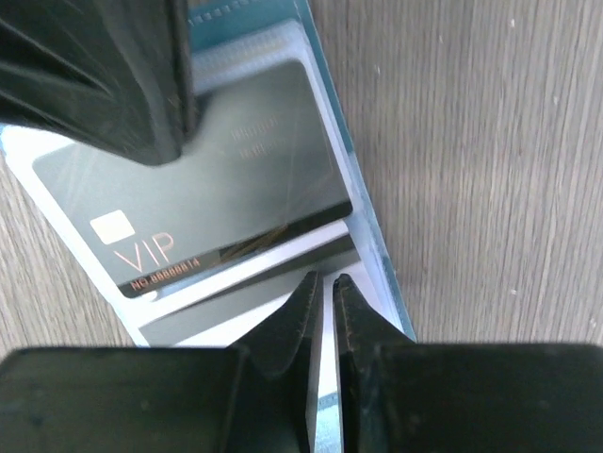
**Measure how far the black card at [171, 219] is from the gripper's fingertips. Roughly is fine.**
Roughly 57 mm

